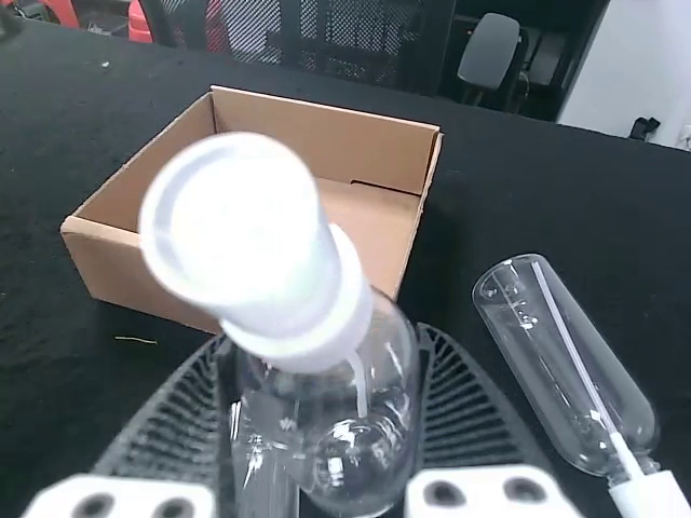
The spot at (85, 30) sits 49.1 cm from the camera.
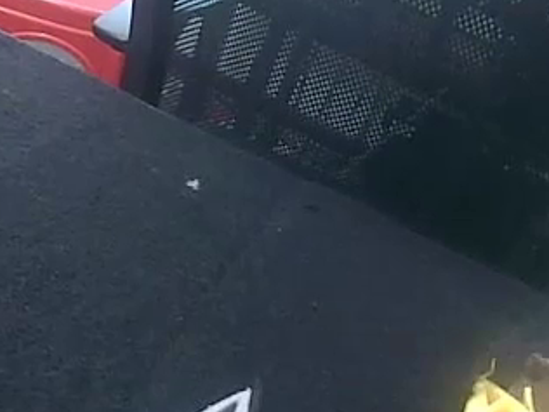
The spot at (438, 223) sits 63.2 cm from the camera.
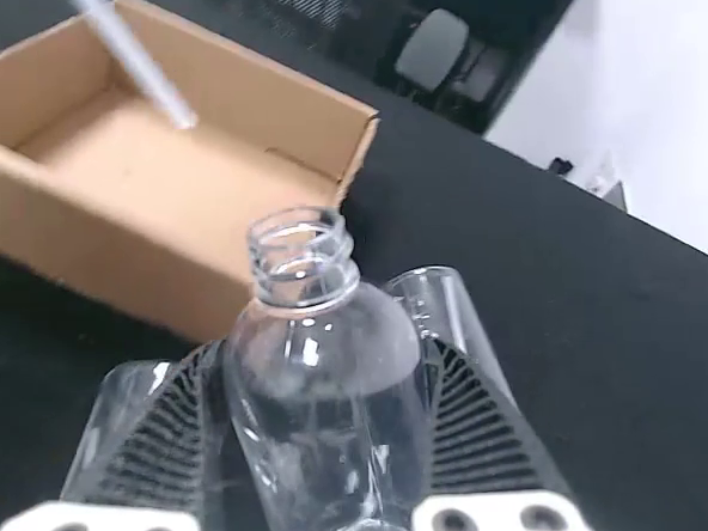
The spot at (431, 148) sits 37.0 cm from the camera.
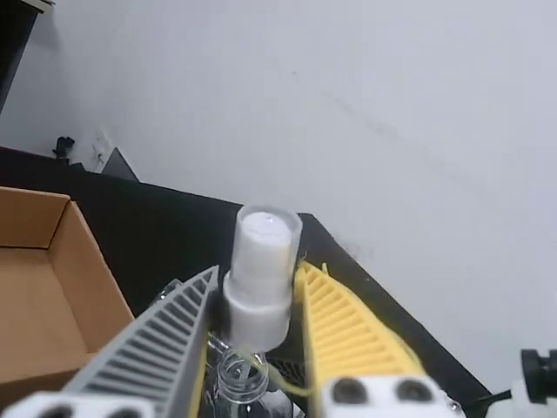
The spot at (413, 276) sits 65.8 cm from the camera.
